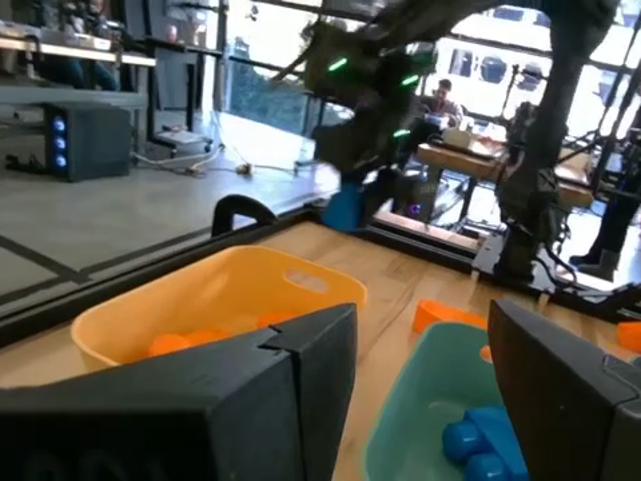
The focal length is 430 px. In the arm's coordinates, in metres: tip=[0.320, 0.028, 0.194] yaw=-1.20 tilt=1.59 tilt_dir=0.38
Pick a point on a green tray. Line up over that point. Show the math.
Green tray: at (448, 380)
Spot straight below the gripper: below the image
Gap right in the image ≈ 0.089 m
Gap up in the image ≈ 0.226 m
Image right, in the arm's axes = (cos(yaw), sin(yaw)) = (cos(-1.20), sin(-1.20)) = (0.362, -0.932)
Image up, in the arm's axes = (-sin(yaw), cos(yaw)) = (0.932, 0.362)
Move = gap right * image right + gap up * image up = 0.089 * (0.362, -0.932) + 0.226 * (0.932, 0.362) = (0.243, -0.001) m
New position = tip + move = (0.320, 0.028) + (0.243, -0.001) = (0.563, 0.027) m
Distance to move = sqrt(0.243^2 + (-0.001)^2) = 0.243 m
Lined up already (within 0.02 m)? 0.243 >= 0.02, so no
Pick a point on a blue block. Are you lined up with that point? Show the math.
Blue block: at (480, 441)
Spot straight below the gripper: below the image
Gap right in the image ≈ 0.106 m
Gap up in the image ≈ 0.163 m
Image right, in the arm's axes = (cos(yaw), sin(yaw)) = (cos(-1.20), sin(-1.20)) = (0.362, -0.932)
Image up, in the arm's axes = (-sin(yaw), cos(yaw)) = (0.932, 0.362)
Move = gap right * image right + gap up * image up = 0.106 * (0.362, -0.932) + 0.163 * (0.932, 0.362) = (0.190, -0.040) m
New position = tip + move = (0.320, 0.028) + (0.190, -0.040) = (0.510, -0.012) m
Distance to move = sqrt(0.190^2 + (-0.040)^2) = 0.194 m
Lined up (within 0.02 m)? 0.194 >= 0.02, so no
